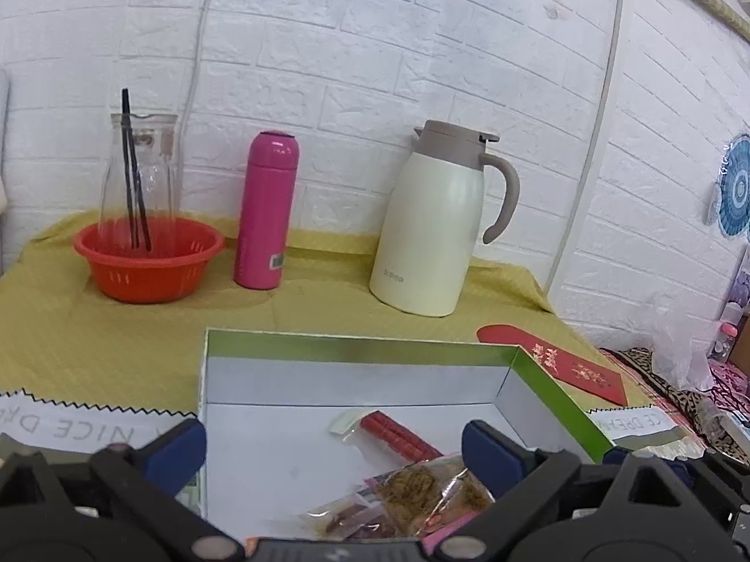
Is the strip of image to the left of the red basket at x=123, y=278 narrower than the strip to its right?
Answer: yes
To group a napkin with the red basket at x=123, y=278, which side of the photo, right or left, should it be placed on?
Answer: left
